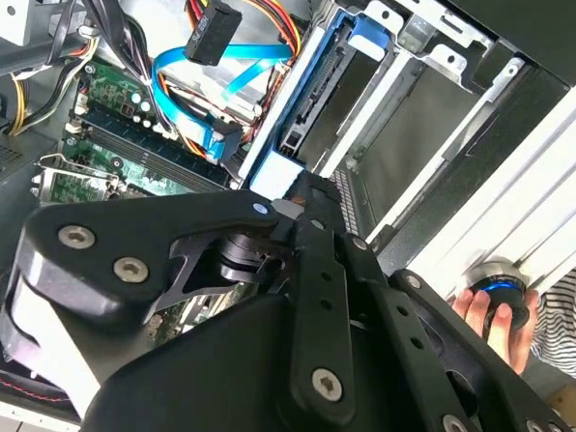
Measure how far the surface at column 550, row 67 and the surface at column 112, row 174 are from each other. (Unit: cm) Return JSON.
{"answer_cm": 34.1}
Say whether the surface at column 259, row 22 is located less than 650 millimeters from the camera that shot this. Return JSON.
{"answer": true}
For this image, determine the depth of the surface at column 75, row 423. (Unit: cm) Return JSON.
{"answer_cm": 31.4}
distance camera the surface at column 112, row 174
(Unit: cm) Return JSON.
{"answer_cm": 36.0}
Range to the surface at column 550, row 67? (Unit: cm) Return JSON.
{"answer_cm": 15.6}
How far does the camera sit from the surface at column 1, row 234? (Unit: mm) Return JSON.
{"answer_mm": 334}
